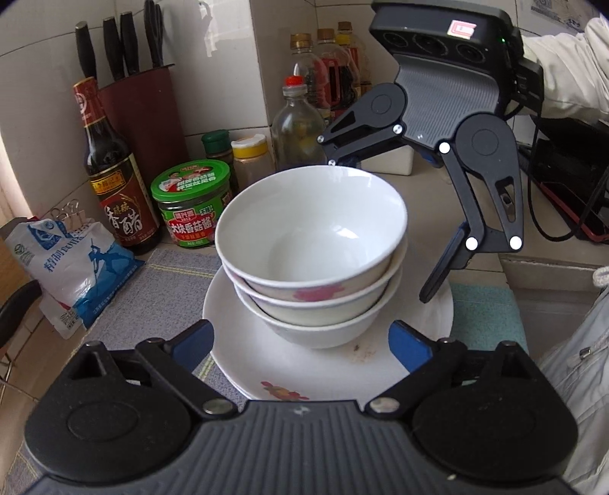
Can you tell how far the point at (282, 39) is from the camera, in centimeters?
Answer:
Approx. 35.2 cm
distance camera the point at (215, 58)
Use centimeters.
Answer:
Approx. 32.1 cm
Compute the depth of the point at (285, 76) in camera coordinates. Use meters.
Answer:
Approx. 0.378 m
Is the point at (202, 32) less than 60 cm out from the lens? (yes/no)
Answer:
Yes
